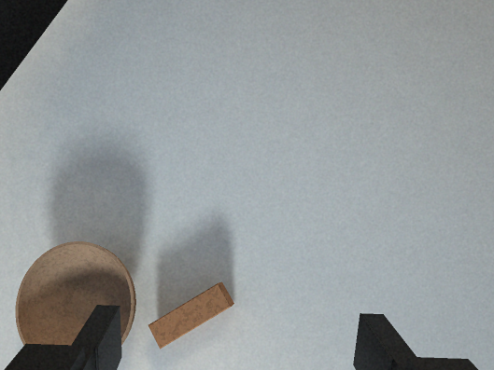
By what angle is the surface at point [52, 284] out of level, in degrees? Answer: 50 deg
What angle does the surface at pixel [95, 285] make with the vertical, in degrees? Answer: 90 deg
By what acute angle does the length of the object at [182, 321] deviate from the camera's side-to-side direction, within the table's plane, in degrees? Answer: 31 deg
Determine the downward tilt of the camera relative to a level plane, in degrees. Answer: 76 deg
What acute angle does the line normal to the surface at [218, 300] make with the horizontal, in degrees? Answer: 90 deg
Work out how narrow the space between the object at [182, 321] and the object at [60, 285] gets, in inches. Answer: 0.5 inches
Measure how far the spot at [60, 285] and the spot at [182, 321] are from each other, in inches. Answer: 4.4 inches
